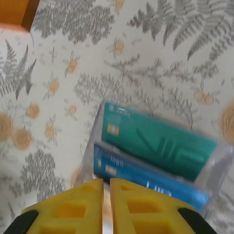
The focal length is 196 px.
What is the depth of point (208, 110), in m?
0.193
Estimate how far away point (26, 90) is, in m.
0.266
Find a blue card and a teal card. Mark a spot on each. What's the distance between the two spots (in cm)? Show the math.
Blue card: pixel (143, 176), depth ≈ 15.7 cm
Teal card: pixel (163, 141), depth ≈ 14.9 cm
Offset in the image plane ≈ 3.2 cm
Depth offset = 15.7 − 14.9 = 0.8 cm
Total distance = √(offset in the image plane² + depth offset²) = √(3.2² + 0.8²) = 3.3 cm
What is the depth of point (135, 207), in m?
0.071
